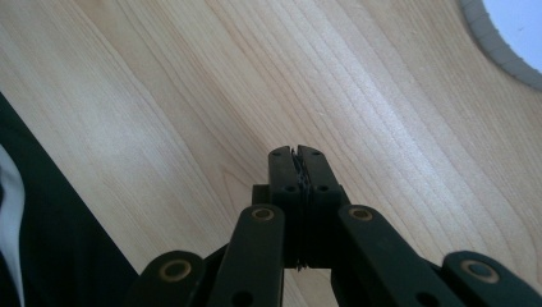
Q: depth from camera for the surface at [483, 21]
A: I'd say 6.0 inches.
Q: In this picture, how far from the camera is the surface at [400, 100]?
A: The camera is 6.7 inches from the surface at [400, 100].
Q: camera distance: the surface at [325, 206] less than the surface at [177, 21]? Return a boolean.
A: true
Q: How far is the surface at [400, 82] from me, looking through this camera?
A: Roughly 6.6 inches.
